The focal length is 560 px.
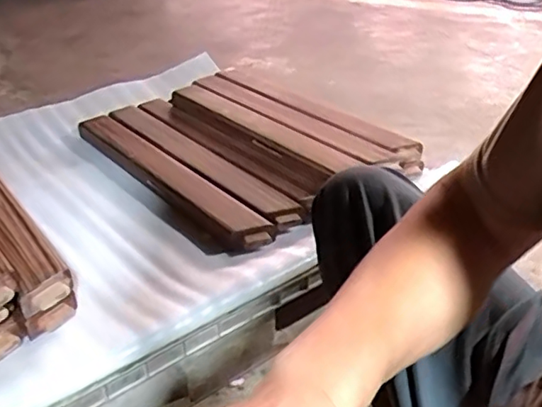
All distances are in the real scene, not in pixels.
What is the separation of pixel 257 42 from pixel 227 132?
1612mm

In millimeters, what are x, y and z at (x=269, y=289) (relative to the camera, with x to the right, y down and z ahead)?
(-2, 136, 893)

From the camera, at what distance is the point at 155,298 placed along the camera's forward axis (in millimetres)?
868

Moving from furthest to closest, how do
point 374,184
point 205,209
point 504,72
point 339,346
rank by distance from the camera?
point 504,72 > point 205,209 > point 374,184 > point 339,346

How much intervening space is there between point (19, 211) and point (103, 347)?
392 millimetres

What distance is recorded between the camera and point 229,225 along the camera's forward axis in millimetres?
1063

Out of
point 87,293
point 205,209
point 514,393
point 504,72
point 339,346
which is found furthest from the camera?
point 504,72

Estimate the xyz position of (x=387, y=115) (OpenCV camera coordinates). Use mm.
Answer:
(437, -327, 2098)

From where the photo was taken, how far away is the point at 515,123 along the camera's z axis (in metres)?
0.376

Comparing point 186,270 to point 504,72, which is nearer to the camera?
point 186,270

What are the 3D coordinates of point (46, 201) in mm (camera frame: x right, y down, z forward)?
(-439, -5, 1102)

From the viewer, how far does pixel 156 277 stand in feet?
3.008

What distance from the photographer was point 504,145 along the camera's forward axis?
38.0 centimetres

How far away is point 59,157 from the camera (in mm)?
1357

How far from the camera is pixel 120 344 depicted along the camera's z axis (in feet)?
2.501

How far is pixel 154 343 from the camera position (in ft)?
2.549

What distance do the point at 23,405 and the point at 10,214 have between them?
40.5cm

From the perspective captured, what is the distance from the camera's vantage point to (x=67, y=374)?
727mm

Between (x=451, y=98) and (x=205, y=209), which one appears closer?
(x=205, y=209)

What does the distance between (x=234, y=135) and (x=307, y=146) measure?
0.576ft

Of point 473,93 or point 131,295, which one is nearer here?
point 131,295

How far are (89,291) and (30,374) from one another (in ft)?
0.540

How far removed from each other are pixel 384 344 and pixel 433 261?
0.255ft
